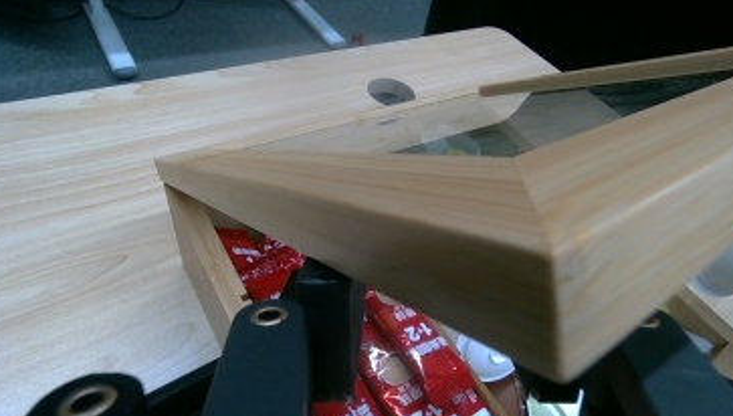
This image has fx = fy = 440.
### how far away is point (110,259) from the camera in this shot
Reply in plain English.
27.1 centimetres or so.

### how far away is point (37,206) from the camera in this shot
Reply in plain English.
28.5 centimetres or so.

### how far away is point (43,51) from the camera in this shot
Reply in plain English.
142.9 centimetres or so.

### how far away is point (160,279) from the camera in this shot
Reply in plain English.
26.8 centimetres or so.

### how far away is point (106,342) from the camera in this shot
Reply in plain English.
23.8 centimetres or so.

### how far away is point (156,410) from the camera in this shot
Reply in plain English.
6.4 centimetres or so.

